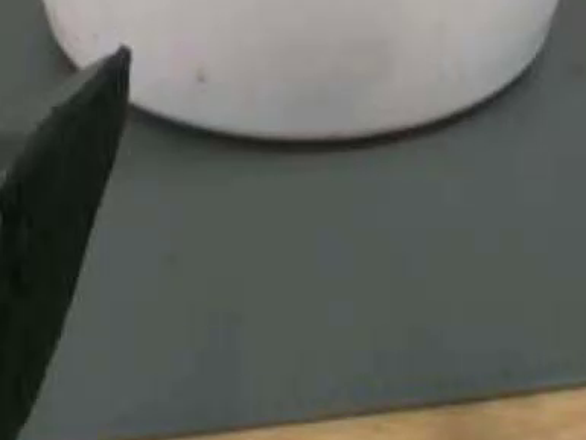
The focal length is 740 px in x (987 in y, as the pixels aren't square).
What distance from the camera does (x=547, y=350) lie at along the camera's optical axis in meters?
0.162

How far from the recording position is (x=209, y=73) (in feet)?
0.650

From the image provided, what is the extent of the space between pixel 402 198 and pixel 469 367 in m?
0.048

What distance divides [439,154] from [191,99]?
71mm

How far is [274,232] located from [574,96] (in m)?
0.110

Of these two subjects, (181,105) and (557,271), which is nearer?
(557,271)

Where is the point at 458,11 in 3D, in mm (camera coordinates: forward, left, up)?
(196, -46, 43)

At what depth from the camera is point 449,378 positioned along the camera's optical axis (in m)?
0.158

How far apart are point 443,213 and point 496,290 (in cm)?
2.4

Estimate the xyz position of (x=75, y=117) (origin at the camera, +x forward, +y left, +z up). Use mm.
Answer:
(108, 31, 11)

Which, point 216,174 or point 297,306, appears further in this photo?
point 216,174

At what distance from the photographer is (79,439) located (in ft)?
0.493

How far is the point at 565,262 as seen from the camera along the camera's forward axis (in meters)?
0.180

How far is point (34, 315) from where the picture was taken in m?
0.100

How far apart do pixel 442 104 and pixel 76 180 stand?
13.0 centimetres

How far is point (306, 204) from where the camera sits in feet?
0.641

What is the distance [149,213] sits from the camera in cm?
19.1

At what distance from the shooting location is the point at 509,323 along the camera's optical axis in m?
0.168

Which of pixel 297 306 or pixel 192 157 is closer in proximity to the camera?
pixel 297 306

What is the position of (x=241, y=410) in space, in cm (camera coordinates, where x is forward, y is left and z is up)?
(15.3, 1.0, -2.8)

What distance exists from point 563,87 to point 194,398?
147 millimetres
